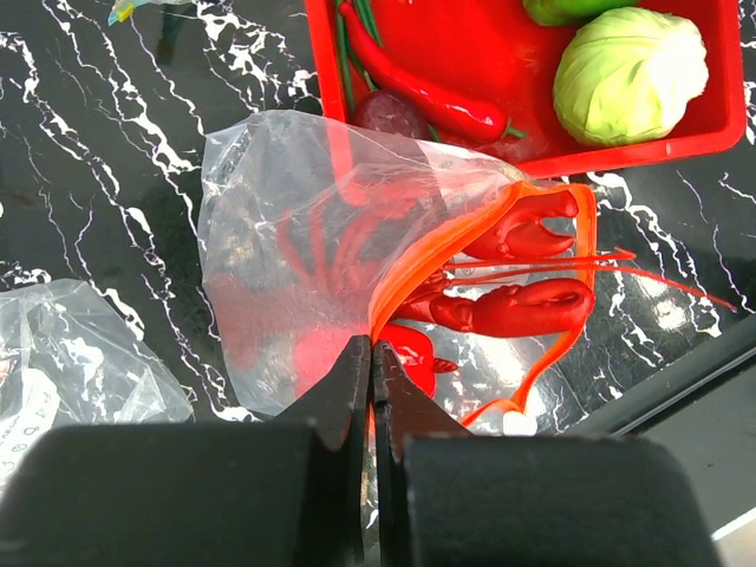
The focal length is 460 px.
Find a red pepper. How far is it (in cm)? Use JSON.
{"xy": [476, 118], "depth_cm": 35.6}
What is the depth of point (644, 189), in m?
0.401
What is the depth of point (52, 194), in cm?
38.9
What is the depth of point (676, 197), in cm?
40.2
